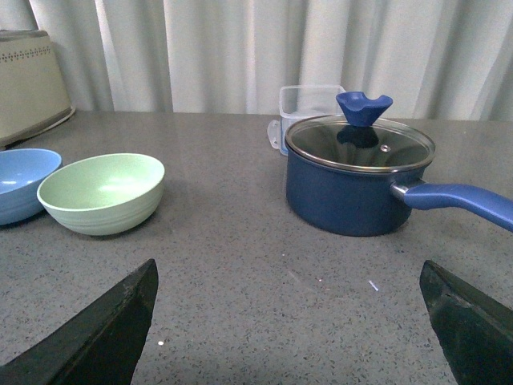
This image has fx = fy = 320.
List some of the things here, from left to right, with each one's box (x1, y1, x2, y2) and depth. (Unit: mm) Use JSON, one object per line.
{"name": "white curtain", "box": [0, 0, 513, 120], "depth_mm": 691}
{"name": "light blue bowl", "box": [0, 148, 62, 225], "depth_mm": 444}
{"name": "light green bowl", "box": [37, 153, 164, 236], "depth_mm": 422}
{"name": "clear plastic container", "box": [268, 85, 345, 156], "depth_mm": 735}
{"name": "dark blue pot", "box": [286, 146, 426, 237], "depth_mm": 341}

